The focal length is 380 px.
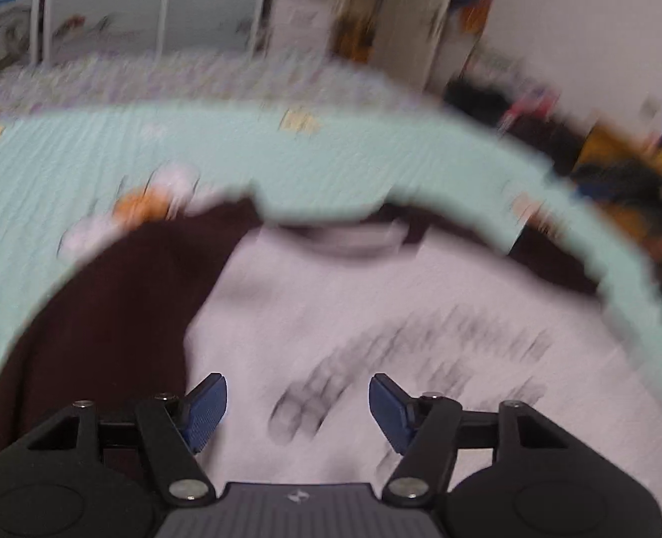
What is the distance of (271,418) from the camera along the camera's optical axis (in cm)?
18.7

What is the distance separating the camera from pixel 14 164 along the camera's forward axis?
356 millimetres

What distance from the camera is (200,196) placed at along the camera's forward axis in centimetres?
37.4

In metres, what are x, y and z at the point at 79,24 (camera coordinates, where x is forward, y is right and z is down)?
(1.345, -1.296, -1.358)

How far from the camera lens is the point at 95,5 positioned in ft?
4.325

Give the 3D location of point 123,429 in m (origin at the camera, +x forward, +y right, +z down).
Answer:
(0.078, -0.053, 0.041)

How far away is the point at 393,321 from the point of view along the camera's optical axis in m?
0.266

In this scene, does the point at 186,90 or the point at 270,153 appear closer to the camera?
the point at 270,153

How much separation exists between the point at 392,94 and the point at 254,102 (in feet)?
1.803

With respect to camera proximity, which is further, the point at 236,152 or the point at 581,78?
the point at 581,78

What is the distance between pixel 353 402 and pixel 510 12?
256.2 centimetres

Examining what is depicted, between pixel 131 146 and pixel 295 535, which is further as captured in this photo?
pixel 131 146

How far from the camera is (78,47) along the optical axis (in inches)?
56.10

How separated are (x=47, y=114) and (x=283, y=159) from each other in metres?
0.495

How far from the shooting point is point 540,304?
1.029 ft

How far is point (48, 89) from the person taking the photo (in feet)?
2.127

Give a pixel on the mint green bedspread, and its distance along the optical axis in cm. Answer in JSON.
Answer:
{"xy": [27, 191], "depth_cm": 31.8}

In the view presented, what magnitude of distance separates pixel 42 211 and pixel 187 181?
16.8cm
